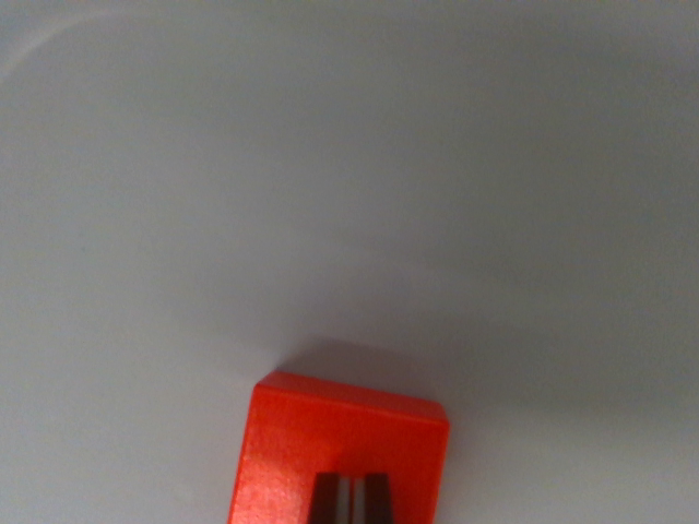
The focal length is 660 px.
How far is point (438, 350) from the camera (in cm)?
16.5
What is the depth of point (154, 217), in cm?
17.0
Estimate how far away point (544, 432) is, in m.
0.163
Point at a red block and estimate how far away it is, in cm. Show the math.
Pixel: (309, 426)
Edges: (243, 445), (439, 481)
Span in pixels = √((439 − 243)² + (481 − 445)²) = 199 px
Physical span ≈ 4.3 cm
Depth = focal length × physical span ÷ span in pixels = 660 × 4.3 ÷ 199 = 14.3 cm
